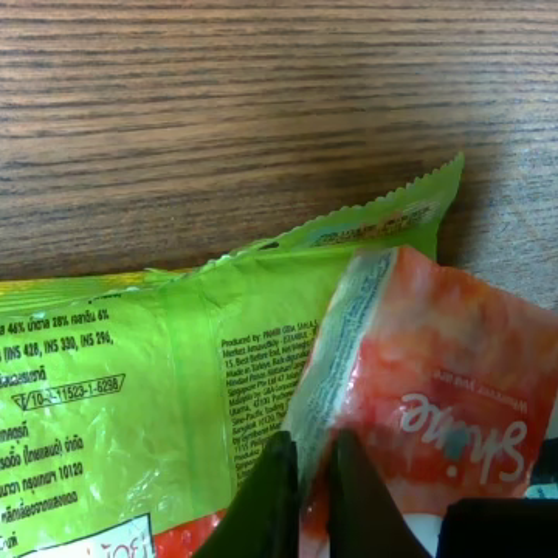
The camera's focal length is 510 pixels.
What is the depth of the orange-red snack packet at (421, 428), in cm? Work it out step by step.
Actual size ≈ 5.2 cm
Opposite edges: (302, 380), (529, 472)
Size in pixels = sqrt((529 - 302)^2 + (472 - 380)^2) = 245 px
Distance = focal length * actual size / size in pixels = 510 * 5.2 / 245 = 10.8 cm
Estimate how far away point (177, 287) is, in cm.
10.5
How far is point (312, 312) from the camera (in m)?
0.11
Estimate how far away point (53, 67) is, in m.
0.11
